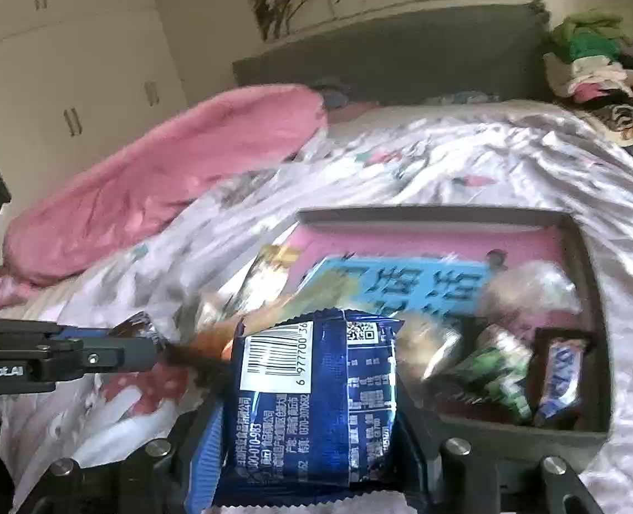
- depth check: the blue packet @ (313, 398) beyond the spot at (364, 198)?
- no
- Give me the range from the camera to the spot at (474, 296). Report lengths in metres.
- 0.232 m or so.
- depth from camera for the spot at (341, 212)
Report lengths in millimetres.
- The camera is 379 mm from the spot at (341, 212).
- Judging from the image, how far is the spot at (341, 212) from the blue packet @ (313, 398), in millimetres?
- Looks like 302 mm.
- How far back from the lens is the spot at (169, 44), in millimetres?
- 2503 mm.
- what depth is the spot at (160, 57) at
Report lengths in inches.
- It's about 96.1 in away.
